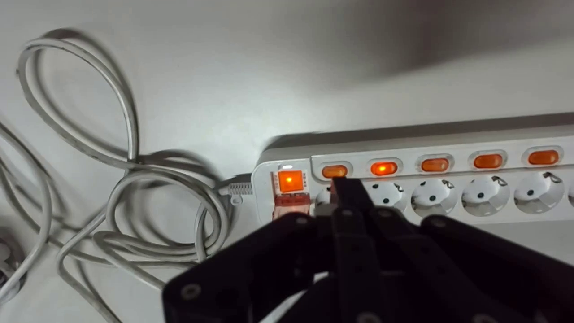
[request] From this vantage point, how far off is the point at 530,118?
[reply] ~29.5 centimetres
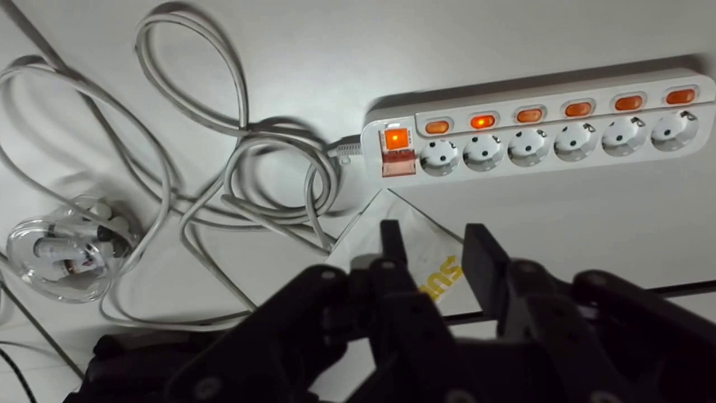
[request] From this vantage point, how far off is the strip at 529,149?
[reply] ~40.8 centimetres
